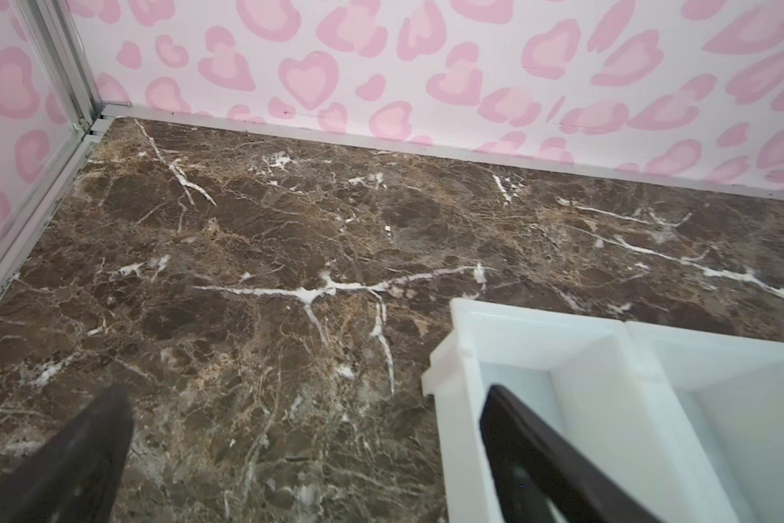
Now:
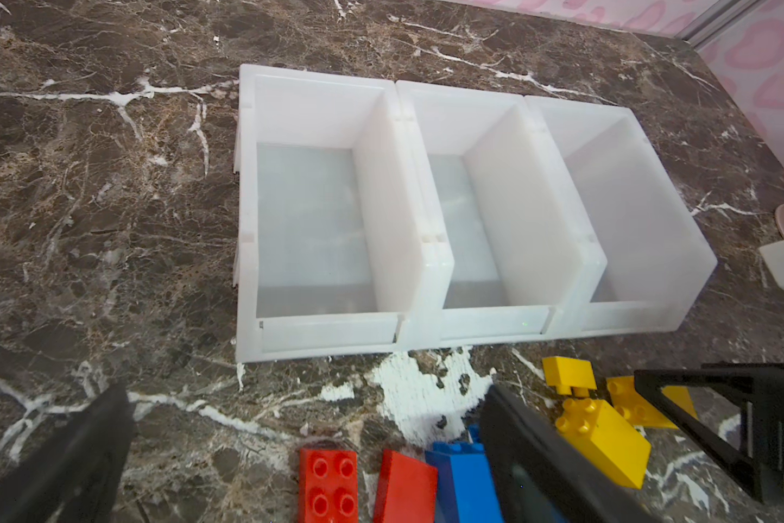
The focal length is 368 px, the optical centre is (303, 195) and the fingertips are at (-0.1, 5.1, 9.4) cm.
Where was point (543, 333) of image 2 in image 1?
out of view
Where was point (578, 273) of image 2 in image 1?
out of view
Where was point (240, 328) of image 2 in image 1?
out of view
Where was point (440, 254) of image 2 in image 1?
out of view
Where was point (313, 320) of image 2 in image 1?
out of view
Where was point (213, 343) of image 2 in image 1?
out of view
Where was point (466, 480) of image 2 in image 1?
out of view
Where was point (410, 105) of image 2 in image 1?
[652, 356]
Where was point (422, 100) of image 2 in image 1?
[664, 348]
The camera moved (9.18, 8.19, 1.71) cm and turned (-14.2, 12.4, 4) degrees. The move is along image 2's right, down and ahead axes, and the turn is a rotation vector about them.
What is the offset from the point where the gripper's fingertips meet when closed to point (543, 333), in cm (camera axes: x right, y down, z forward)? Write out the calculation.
Match in image 1: out of view, so can't triangulate
Estimated depth ≈ 27.0 cm
Right of the camera ≈ 17.7 cm
Down from the camera ≈ 9.5 cm
From the fingertips = (right, down, depth) - fingertips = (17.7, 9.5, 27.0) - (-0.1, 5.1, 9.4) = (17.8, 4.4, 17.6) cm
Would the fingertips close on that exact spot? no
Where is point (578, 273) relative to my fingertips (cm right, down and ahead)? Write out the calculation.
Match in image 1: out of view, so can't triangulate
Estimated depth ≈ 25.4 cm
Right of the camera ≈ 19.1 cm
Down from the camera ≈ 5.1 cm
From the fingertips = (right, down, depth) - fingertips = (19.1, 5.1, 25.4) - (-0.1, 5.1, 9.4) = (19.2, 0.0, 16.0) cm
Would the fingertips close on that exact spot? no
